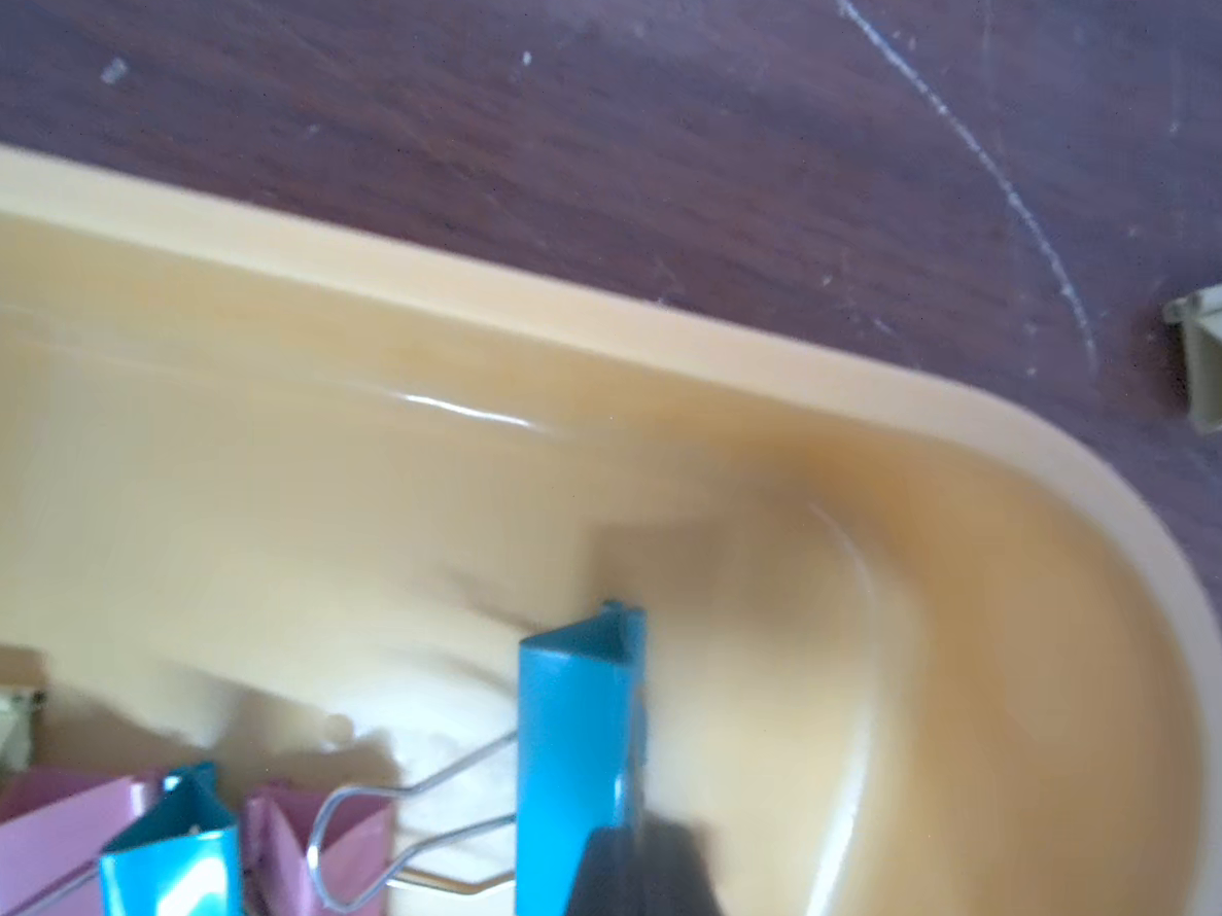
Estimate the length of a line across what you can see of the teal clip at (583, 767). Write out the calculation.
Actual size: about 2.2 cm
Edge pixels: (517, 766), (643, 769)
Size in pixels = sqrt((643 - 517)^2 + (769 - 766)^2) = 126 px
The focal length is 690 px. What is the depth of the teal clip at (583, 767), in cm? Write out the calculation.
Distance = focal length * actual size / size in pixels = 690 * 2.2 / 126 = 12.0 cm
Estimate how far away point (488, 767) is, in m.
0.146
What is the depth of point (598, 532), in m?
0.143
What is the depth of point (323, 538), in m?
0.140
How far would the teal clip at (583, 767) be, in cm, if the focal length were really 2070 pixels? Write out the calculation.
Distance = focal length * actual size / size in pixels = 2070 * 2.2 / 126 = 36.1 cm
